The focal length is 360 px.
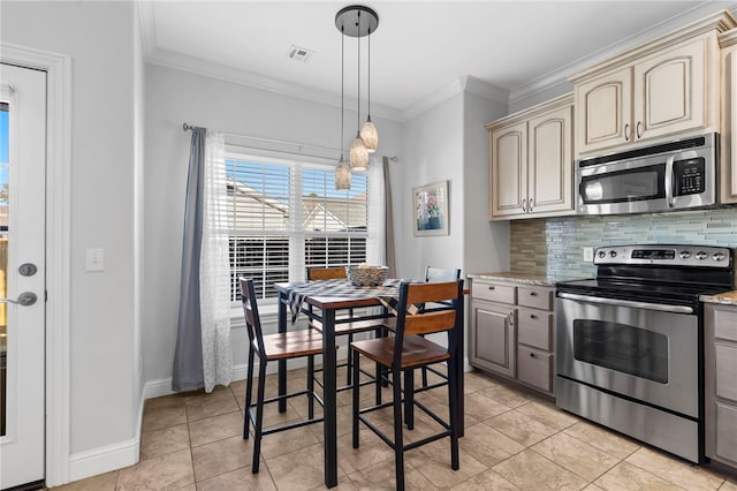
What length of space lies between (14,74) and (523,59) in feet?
10.9

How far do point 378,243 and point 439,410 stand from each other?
1.85 metres

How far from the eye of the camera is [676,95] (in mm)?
2188

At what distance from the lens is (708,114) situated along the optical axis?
6.82 ft

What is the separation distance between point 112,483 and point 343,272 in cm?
193

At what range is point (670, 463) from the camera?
197cm

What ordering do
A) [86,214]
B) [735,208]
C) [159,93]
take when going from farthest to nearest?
[159,93], [735,208], [86,214]

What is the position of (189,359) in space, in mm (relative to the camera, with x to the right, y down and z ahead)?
(-1418, 898, 2881)

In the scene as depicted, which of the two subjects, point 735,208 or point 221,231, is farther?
point 221,231

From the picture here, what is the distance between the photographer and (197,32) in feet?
8.68

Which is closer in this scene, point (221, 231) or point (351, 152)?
point (351, 152)

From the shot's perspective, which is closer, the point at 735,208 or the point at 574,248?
the point at 735,208

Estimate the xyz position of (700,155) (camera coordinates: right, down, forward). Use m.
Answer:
(1.93, -0.52, 2.11)

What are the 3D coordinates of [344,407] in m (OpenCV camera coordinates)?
(-0.17, 1.18, 2.66)

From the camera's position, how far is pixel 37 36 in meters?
1.75

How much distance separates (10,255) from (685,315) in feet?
11.3

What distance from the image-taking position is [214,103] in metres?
3.14

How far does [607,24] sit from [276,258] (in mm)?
3201

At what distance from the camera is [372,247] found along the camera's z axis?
3.99 m

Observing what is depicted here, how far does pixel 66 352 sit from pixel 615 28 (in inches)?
155

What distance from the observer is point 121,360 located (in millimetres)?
1932

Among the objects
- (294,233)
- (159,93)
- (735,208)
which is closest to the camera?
(735,208)

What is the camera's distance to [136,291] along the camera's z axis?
209 cm
